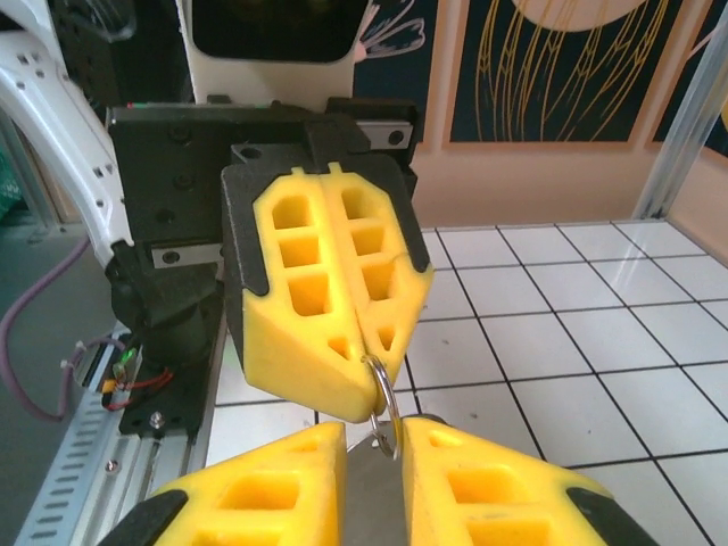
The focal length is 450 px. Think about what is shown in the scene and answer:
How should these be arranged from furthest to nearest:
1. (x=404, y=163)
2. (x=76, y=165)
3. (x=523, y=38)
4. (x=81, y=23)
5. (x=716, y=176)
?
(x=716, y=176) → (x=523, y=38) → (x=76, y=165) → (x=81, y=23) → (x=404, y=163)

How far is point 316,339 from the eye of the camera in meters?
0.102

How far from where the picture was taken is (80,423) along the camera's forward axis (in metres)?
0.414

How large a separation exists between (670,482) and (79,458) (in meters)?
0.514

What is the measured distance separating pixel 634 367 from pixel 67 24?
0.564 m

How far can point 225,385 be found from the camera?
455mm

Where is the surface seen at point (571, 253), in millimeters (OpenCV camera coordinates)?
(310, -37, 667)

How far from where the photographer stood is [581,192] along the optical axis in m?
0.788

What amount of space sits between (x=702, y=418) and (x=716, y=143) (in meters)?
0.492

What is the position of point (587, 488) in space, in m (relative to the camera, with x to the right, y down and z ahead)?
(0.032, 0.030, 0.063)

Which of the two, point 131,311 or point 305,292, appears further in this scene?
point 131,311

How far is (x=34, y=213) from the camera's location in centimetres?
66.8

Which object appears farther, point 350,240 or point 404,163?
point 404,163

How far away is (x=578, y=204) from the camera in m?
0.800

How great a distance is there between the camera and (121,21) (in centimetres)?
21.0

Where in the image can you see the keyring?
(383, 400)

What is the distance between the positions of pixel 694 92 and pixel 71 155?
0.849 metres

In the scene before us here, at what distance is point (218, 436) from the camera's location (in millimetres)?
408
